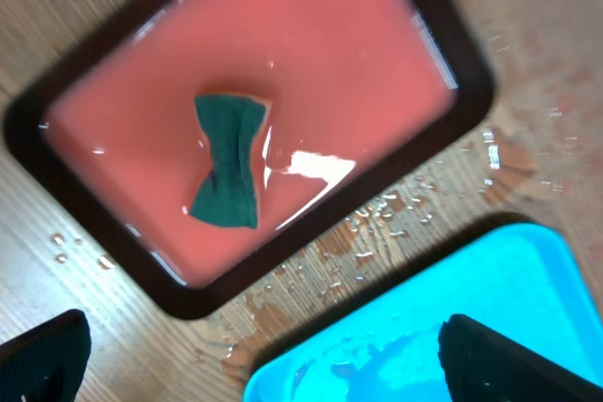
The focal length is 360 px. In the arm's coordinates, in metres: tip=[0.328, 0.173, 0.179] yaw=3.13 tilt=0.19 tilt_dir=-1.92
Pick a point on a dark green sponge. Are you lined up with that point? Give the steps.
Dark green sponge: pixel (229, 159)
Spot straight below the gripper: (249, 189)
Gap right in the picture ≈ -0.013 m
Gap up in the picture ≈ 0.021 m
Picture right, in the arm's axes = (cos(yaw), sin(yaw)) = (cos(3.13), sin(3.13)) = (-1.000, 0.012)
Picture up, in the arm's axes = (-sin(yaw), cos(yaw)) = (-0.012, -1.000)
Move = gap right × picture right + gap up × picture up = -0.013 × (-1.000, 0.012) + 0.021 × (-0.012, -1.000) = (0.013, -0.021) m
New position = tip + move = (0.328, 0.173) + (0.013, -0.021) = (0.341, 0.152) m
Length of the move = √(0.013² + (-0.021)²) = 0.025 m
Lined up (within 0.02 m)? 0.025 ≥ 0.02, so no
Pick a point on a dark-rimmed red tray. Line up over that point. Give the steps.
Dark-rimmed red tray: pixel (354, 101)
Spot straight below the gripper: (249, 189)
Gap right in the picture ≈ 0.074 m
Gap up in the picture ≈ 0.059 m
Picture right, in the arm's axes = (cos(yaw), sin(yaw)) = (cos(3.13), sin(3.13)) = (-1.000, 0.012)
Picture up, in the arm's axes = (-sin(yaw), cos(yaw)) = (-0.012, -1.000)
Move = gap right × picture right + gap up × picture up = 0.074 × (-1.000, 0.012) + 0.059 × (-0.012, -1.000) = (-0.075, -0.058) m
New position = tip + move = (0.328, 0.173) + (-0.075, -0.058) = (0.253, 0.115) m
Length of the move = √((-0.075)² + (-0.058)²) = 0.095 m
Lined up to begin with (within 0.02 m)? 0.095 ≥ 0.02, so no
